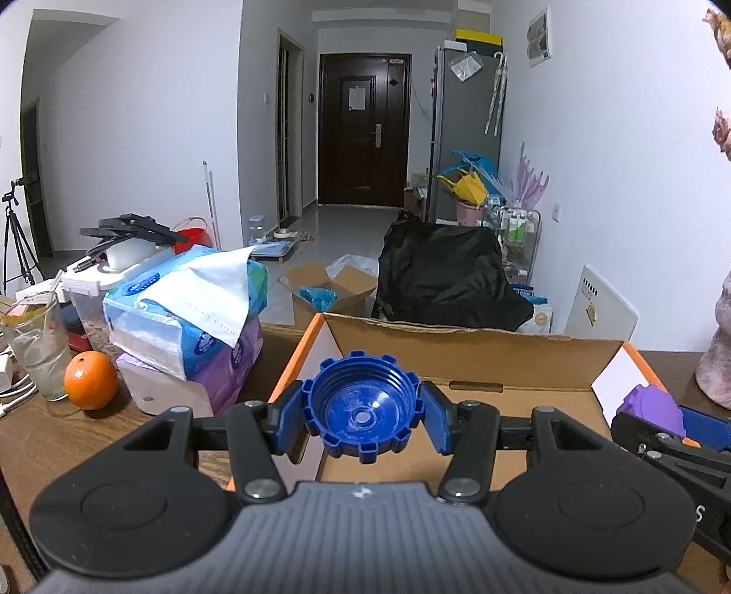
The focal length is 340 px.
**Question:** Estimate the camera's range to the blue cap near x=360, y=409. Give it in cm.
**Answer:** The depth is 14.8 cm.

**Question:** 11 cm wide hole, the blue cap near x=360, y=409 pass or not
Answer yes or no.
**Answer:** Yes

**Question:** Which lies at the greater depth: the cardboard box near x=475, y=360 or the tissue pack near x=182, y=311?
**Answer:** The more distant is the cardboard box.

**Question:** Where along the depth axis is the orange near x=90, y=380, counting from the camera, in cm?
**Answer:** Its depth is about 24.6 cm.

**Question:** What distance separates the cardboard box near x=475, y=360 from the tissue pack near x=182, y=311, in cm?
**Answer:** Best guess: 26.4 cm.

